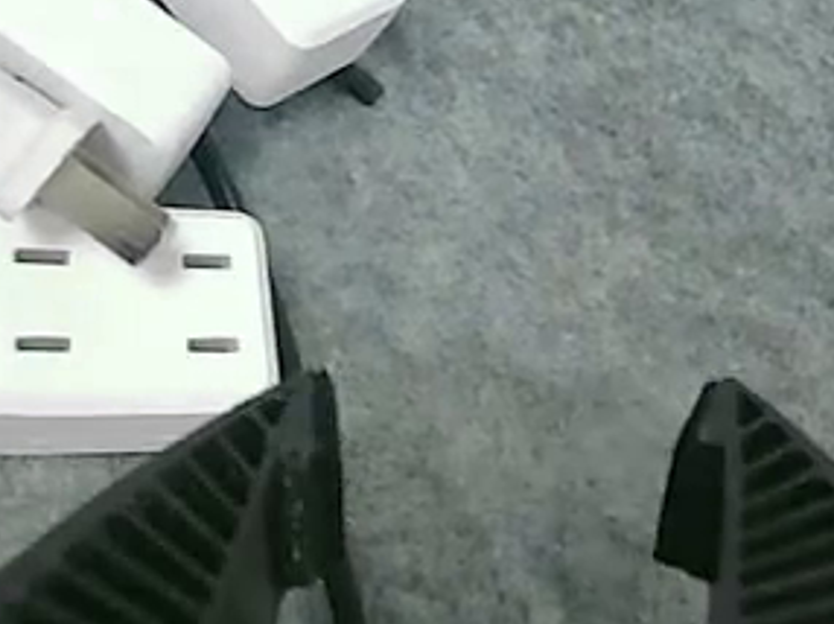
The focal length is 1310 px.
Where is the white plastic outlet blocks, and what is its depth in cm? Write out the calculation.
Location: (45, 319)
Edges: (48, 214), (48, 453)
Size in the image = 453 − 214 = 239 px
Real size ≈ 3.0 cm
Distance from the camera = focal length × real size / size in the image = 1310 × 3.0 / 239 = 16.4 cm
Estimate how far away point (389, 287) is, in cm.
20.6
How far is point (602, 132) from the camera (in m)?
0.24
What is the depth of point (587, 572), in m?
0.20
